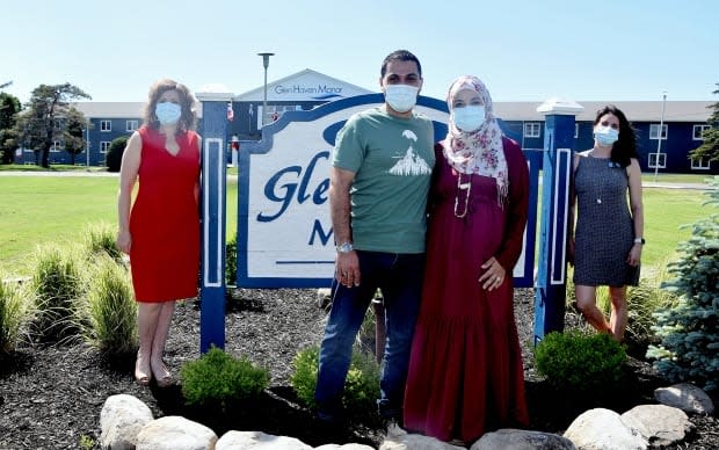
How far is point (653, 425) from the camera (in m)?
3.827
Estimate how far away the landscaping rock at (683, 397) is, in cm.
423.4
